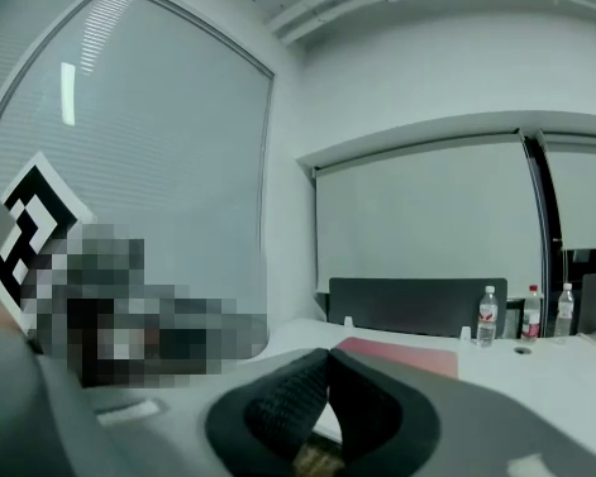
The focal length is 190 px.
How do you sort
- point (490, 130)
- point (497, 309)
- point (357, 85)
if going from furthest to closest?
point (357, 85)
point (490, 130)
point (497, 309)

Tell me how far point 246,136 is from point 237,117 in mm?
113

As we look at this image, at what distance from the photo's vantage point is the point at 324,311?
4.365 feet

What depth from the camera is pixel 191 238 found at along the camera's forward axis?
73.7 cm

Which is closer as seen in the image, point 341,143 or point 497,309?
point 497,309

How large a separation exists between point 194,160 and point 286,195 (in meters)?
0.54

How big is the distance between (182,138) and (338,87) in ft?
3.34

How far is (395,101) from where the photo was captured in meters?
0.84

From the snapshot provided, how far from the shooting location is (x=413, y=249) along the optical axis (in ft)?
2.84

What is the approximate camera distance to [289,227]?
113.8cm

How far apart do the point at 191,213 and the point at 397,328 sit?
3.289 feet

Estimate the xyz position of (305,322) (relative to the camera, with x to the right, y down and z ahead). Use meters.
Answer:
(0.034, 0.467, 1.008)

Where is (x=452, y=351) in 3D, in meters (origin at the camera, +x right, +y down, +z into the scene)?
(0.533, 0.396, 0.468)

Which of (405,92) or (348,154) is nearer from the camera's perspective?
(405,92)

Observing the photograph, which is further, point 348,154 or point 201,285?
point 348,154

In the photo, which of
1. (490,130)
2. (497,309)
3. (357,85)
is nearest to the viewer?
(497,309)

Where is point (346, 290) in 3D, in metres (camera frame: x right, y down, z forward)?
(0.234, 0.257, 0.895)

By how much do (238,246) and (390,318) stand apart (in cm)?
77.5

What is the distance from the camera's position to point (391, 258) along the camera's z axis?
935mm

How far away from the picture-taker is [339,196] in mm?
1177

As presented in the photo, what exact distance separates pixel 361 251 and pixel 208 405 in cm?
108.0

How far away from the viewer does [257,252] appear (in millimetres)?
974

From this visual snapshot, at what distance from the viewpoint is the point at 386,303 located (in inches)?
29.75
